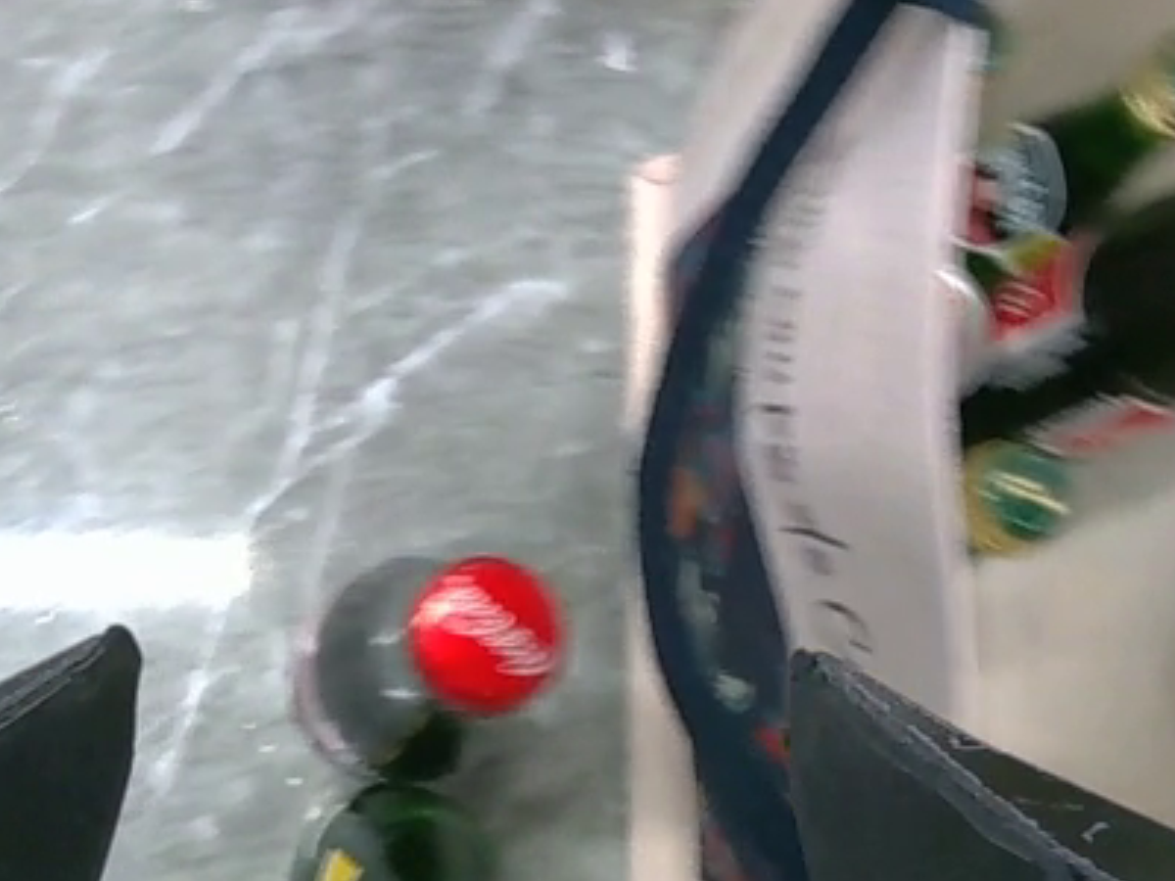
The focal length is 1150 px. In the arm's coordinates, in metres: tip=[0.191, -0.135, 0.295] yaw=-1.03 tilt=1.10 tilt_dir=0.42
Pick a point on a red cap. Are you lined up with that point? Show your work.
Red cap: at (486, 618)
Going straight down, the gripper lands at: (368, 712)
Gap right in the picture ≈ 0.012 m
Gap up in the picture ≈ 0.013 m
Picture right, in the arm's axes = (cos(yaw), sin(yaw)) = (cos(-1.03), sin(-1.03)) = (0.515, -0.857)
Picture up, in the arm's axes = (-sin(yaw), cos(yaw)) = (0.857, 0.515)
Move = gap right × picture right + gap up × picture up = 0.012 × (0.515, -0.857) + 0.013 × (0.857, 0.515) = (0.017, -0.004) m
Goal = tip + move = (0.191, -0.135) + (0.017, -0.004) = (0.208, -0.139) m
Length of the move = √(0.017² + (-0.004)²) = 0.017 m
Lined up (within 0.02 m)? 0.017 < 0.02, so yes
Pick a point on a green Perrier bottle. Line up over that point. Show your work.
Green Perrier bottle: at (1053, 174)
Going straight down, the gripper lands at: (368, 712)
Gap right in the picture ≈ 0.214 m
Gap up in the picture ≈ 0.175 m
Picture right, in the arm's axes = (cos(yaw), sin(yaw)) = (cos(-1.03), sin(-1.03)) = (0.515, -0.857)
Picture up, in the arm's axes = (-sin(yaw), cos(yaw)) = (0.857, 0.515)
Move = gap right × picture right + gap up × picture up = 0.214 × (0.515, -0.857) + 0.175 × (0.857, 0.515) = (0.260, -0.093) m
Goal = tip + move = (0.191, -0.135) + (0.260, -0.093) = (0.451, -0.228) m
Length of the move = √(0.260² + (-0.093)²) = 0.276 m
Already lined up (within 0.02 m)? 0.276 ≥ 0.02, so no
